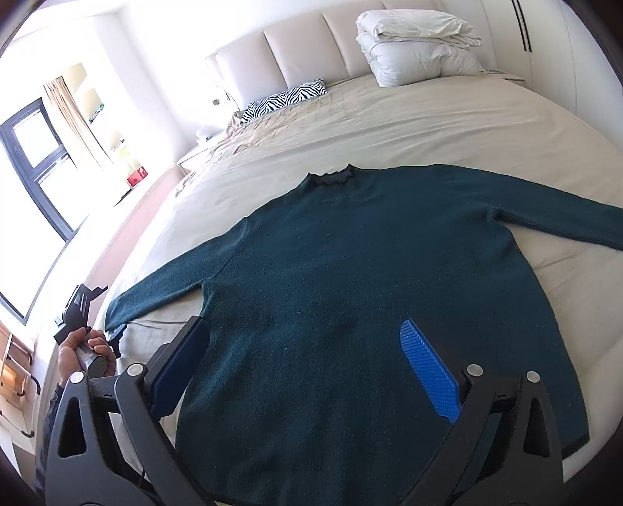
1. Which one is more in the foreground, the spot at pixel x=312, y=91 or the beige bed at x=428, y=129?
The beige bed at x=428, y=129
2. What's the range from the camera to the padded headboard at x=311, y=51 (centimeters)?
130.6 cm
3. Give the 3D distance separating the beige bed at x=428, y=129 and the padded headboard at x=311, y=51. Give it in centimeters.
138.6 cm
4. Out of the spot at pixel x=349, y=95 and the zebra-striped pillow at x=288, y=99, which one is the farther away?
The zebra-striped pillow at x=288, y=99
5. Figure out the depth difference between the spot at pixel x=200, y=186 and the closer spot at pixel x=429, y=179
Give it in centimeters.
44.1 cm
